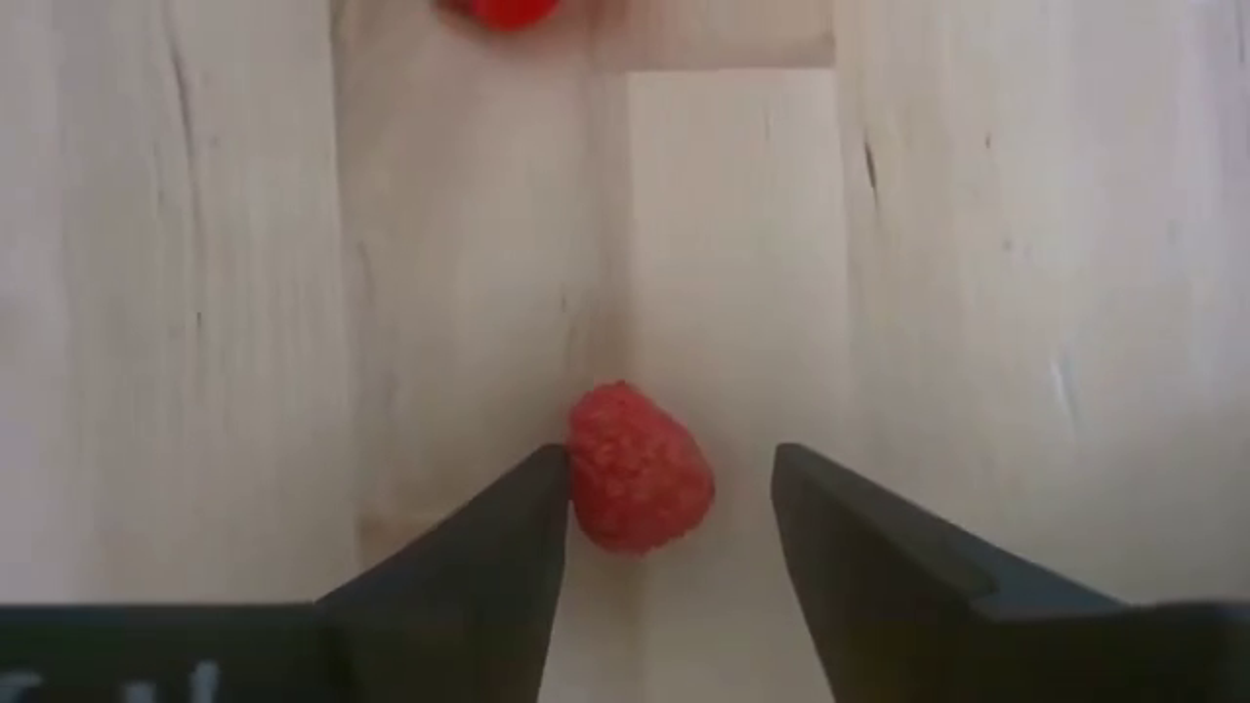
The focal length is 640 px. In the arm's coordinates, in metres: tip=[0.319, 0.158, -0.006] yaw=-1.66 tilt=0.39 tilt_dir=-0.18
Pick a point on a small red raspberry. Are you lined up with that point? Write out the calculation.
Small red raspberry: pixel (639, 469)
Where the gripper would land: (683, 463)
Offset right in the picture ≈ -0.008 m
Offset up in the picture ≈ 0.001 m
Picture right, in the arm's axes = (cos(yaw), sin(yaw)) = (cos(-1.66), sin(-1.66)) = (-0.089, -0.996)
Picture up, in the arm's axes = (-sin(yaw), cos(yaw)) = (0.996, -0.089)
Move = offset right · picture right + offset up · picture up = -0.008 · (-0.089, -0.996) + 0.001 · (0.996, -0.089) = (0.002, 0.008) m
Goal = tip + move = (0.319, 0.158) + (0.002, 0.008) = (0.321, 0.166) m
Distance to move = √(0.002² + 0.008²) = 0.008 m
Lined up (within 0.02 m)? 0.008 < 0.02, so yes
